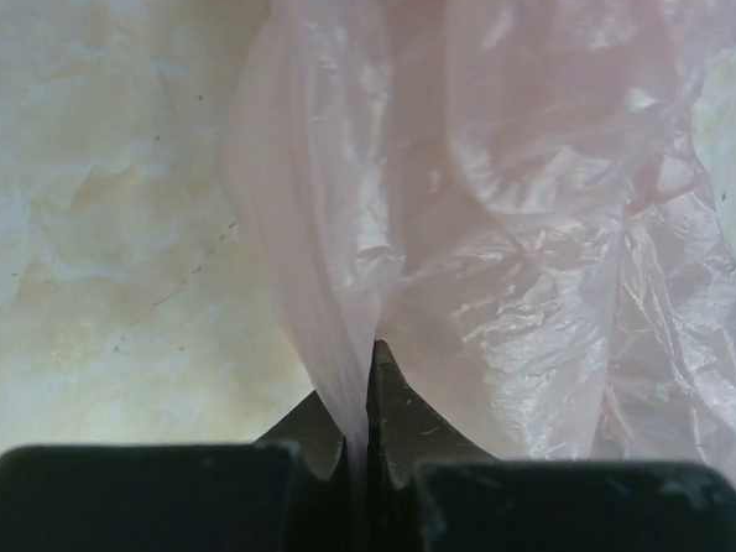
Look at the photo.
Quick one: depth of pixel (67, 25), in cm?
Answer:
Looks like 14.2 cm.
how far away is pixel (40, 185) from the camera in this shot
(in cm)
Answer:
Roughly 14.9 cm from the viewpoint.
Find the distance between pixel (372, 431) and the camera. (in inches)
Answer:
Looks like 3.4 in.
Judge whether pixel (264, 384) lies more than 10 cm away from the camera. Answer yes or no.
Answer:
yes
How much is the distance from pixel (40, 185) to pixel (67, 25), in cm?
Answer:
The distance is about 4.4 cm.
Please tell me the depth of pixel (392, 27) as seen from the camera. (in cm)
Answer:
About 19.3 cm.
